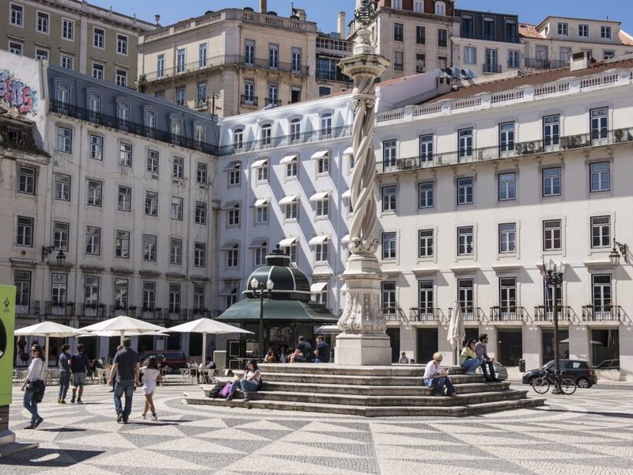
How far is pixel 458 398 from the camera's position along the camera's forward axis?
68.4 ft

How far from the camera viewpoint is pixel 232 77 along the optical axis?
64.3m

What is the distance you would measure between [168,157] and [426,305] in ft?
59.0

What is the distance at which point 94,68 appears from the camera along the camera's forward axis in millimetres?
69072

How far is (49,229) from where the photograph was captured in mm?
47591

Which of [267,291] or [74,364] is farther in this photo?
[267,291]

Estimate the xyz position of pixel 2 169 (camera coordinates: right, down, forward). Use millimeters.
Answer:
(-15522, -3386, 45630)

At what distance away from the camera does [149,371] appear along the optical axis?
1847cm

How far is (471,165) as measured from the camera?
48028 mm

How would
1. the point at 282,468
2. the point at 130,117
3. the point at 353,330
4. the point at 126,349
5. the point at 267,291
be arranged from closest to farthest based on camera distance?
the point at 282,468 < the point at 126,349 < the point at 353,330 < the point at 267,291 < the point at 130,117

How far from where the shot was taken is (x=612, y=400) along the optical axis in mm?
26932

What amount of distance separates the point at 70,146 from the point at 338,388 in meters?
32.4

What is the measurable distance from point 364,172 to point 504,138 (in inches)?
996

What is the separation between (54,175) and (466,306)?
2244cm

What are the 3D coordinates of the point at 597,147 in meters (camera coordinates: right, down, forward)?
(13.43, -4.29, 43.91)

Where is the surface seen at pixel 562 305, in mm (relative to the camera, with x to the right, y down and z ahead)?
(11894, 3303, 44387)

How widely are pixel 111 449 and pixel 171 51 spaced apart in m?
56.0

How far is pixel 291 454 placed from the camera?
46.3 ft

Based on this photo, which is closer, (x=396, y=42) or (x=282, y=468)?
(x=282, y=468)

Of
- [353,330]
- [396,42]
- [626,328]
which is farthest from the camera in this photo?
[396,42]

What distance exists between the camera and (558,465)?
13313 millimetres

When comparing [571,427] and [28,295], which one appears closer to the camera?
[571,427]

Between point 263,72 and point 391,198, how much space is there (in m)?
19.3
